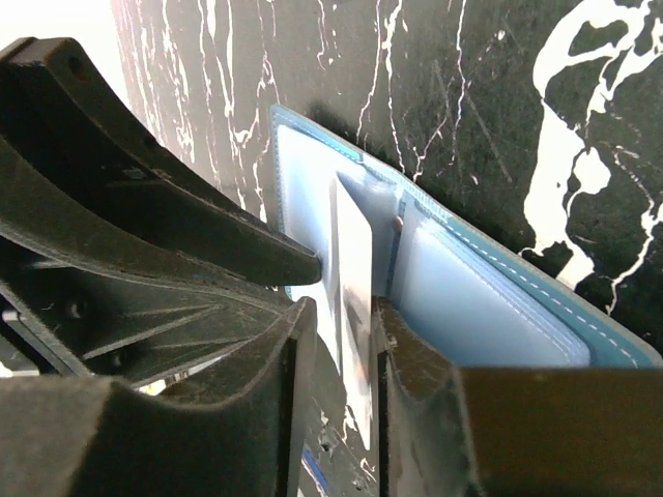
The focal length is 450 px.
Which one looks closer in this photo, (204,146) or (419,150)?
(419,150)

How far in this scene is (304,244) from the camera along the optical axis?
7.84 inches

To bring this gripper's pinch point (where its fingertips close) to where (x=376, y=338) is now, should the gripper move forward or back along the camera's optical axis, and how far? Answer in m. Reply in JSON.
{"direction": "back", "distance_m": 0.023}

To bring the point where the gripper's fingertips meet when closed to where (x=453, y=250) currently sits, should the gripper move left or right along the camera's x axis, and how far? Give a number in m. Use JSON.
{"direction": "right", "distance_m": 0.030}

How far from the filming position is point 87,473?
0.04 m

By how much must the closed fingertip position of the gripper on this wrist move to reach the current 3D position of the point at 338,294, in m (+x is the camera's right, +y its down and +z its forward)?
(0.000, -0.002, 0.020)

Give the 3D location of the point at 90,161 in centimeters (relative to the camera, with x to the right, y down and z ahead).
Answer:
(-8.2, -3.0, 15.9)

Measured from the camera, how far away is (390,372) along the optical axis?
0.305 feet

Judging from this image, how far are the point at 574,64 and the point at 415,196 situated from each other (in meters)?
0.06

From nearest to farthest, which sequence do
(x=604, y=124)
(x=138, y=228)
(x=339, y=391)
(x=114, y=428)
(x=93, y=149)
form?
1. (x=114, y=428)
2. (x=604, y=124)
3. (x=93, y=149)
4. (x=138, y=228)
5. (x=339, y=391)

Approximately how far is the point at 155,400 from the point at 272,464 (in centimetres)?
6.0

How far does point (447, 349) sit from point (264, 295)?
0.217 feet

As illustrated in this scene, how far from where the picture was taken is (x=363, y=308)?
0.494 ft

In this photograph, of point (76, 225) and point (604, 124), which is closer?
point (604, 124)

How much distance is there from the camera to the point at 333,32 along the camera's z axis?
151mm

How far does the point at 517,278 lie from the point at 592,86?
0.144 ft

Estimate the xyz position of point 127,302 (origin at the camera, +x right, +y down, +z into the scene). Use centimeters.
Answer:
(-6.8, 1.8, 15.4)

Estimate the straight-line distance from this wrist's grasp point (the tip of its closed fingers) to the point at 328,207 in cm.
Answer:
3.7

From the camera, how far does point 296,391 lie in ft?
0.40

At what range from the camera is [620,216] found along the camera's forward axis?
0.270 ft

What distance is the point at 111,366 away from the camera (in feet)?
0.54

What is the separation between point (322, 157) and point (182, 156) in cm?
26.5

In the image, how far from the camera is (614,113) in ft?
0.26

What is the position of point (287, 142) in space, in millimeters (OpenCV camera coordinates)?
(-18, -44, 187)

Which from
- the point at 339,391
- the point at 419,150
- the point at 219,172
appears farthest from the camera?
the point at 219,172

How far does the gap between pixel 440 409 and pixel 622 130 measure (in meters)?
0.07

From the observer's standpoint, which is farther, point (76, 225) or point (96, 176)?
point (96, 176)
